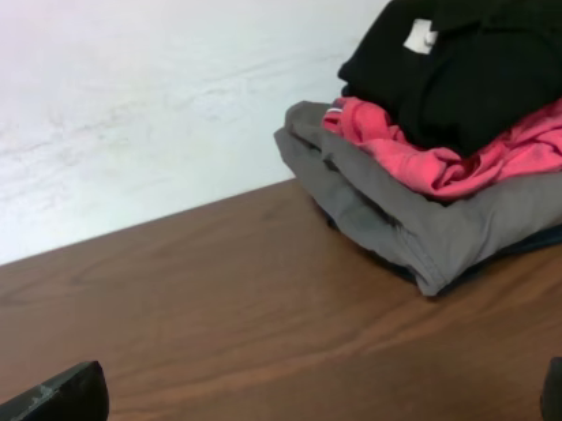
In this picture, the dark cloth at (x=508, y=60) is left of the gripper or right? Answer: right
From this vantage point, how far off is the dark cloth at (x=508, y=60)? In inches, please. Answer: 12.7 inches
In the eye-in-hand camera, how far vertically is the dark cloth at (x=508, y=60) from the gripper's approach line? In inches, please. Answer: 2.1 inches up
